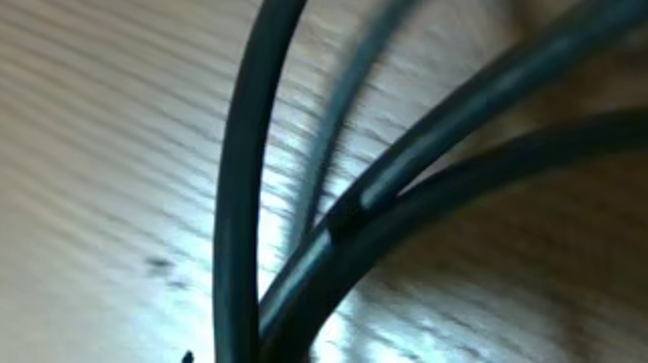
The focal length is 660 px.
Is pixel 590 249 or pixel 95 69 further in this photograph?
pixel 95 69

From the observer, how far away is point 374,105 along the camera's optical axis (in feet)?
0.355

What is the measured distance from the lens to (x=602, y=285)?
0.102m

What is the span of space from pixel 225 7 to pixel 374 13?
0.087ft

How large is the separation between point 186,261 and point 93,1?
54 millimetres

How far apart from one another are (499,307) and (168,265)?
6.2 centimetres

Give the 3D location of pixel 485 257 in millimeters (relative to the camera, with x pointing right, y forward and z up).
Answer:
(25, 107, -12)

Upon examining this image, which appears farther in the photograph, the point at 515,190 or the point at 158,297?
the point at 158,297

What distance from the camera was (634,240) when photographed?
99 millimetres

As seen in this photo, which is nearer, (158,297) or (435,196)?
(435,196)

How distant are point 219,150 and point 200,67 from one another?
0.015 metres

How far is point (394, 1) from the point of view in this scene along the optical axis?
4.09 inches

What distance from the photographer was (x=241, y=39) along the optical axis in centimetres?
11.4

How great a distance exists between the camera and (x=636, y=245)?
0.099 metres

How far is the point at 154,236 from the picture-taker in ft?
0.422

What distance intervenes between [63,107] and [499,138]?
85 mm

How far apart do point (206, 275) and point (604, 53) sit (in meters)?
0.077

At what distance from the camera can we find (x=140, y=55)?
0.121 meters

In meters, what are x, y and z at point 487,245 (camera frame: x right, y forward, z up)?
(0.025, 0.106, -0.010)

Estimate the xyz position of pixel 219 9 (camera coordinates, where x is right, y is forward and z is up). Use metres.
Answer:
(-0.019, 0.114, 0.030)

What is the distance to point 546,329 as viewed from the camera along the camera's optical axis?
0.106 metres
